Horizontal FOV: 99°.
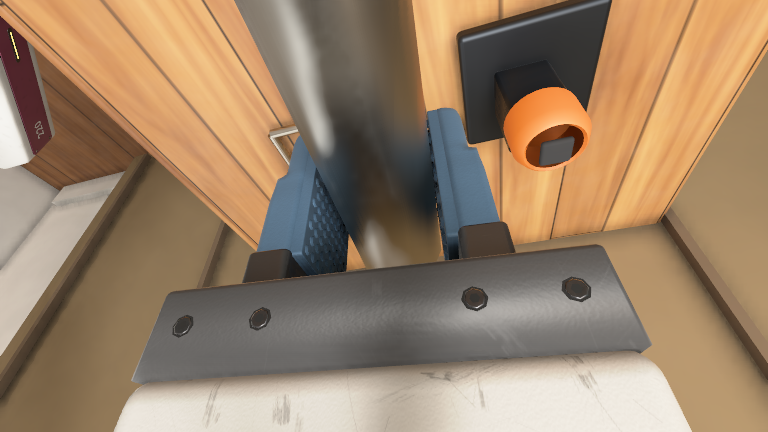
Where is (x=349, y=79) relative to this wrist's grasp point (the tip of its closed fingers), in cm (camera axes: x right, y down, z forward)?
(-0.7, -0.5, -6.4)

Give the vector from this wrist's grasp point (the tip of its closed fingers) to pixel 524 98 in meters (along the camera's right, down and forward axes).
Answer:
(0.123, -0.081, 0.162)

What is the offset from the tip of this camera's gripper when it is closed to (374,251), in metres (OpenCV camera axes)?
(-0.003, 0.035, -0.012)

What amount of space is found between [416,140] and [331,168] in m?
0.02

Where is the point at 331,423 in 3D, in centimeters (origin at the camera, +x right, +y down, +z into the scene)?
(-0.8, 3.3, 5.3)

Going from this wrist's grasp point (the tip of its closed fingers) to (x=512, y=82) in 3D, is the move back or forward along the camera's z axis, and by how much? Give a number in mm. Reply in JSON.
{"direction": "forward", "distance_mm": 199}

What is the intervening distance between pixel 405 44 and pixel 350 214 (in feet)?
0.17

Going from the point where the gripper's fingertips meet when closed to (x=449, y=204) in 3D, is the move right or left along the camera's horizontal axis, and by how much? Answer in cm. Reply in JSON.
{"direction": "right", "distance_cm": 1.7}

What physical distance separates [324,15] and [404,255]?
8.1 cm

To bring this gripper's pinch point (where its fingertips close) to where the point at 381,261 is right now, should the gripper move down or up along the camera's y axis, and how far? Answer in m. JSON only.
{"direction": "down", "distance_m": 0.039}

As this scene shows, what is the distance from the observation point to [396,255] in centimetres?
11.8

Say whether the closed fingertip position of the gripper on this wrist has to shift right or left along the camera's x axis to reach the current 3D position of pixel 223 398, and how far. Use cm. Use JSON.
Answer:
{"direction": "left", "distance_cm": 2.9}

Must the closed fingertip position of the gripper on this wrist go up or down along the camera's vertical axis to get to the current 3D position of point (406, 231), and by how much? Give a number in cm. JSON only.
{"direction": "down", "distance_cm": 2.7}

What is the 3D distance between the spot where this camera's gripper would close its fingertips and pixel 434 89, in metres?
0.29

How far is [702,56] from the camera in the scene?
0.36 m

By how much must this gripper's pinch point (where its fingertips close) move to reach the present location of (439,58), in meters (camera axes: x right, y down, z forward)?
(0.060, -0.148, 0.228)

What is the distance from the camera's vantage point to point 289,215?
3.67 inches

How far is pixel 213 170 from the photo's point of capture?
1.580 feet

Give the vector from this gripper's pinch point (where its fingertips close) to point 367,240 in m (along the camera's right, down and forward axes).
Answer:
(-0.006, 0.030, -0.017)

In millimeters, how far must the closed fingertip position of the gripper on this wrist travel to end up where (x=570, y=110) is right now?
212
